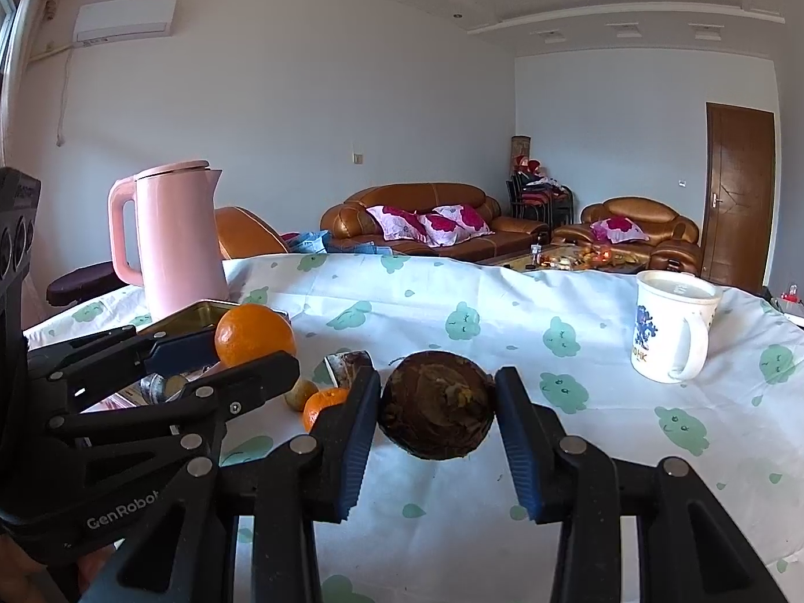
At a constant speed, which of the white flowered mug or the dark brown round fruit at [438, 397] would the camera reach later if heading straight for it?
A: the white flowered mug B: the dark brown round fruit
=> A
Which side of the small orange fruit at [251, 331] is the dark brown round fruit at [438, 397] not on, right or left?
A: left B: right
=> A
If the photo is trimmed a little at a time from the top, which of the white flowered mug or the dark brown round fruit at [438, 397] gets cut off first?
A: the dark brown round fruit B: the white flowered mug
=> B
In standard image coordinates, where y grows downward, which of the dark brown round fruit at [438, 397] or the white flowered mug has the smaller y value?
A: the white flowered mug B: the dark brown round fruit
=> A
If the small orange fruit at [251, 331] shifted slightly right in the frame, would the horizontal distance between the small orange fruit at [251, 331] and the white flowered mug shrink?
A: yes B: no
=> A
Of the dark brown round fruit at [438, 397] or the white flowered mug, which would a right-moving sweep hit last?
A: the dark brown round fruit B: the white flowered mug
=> B
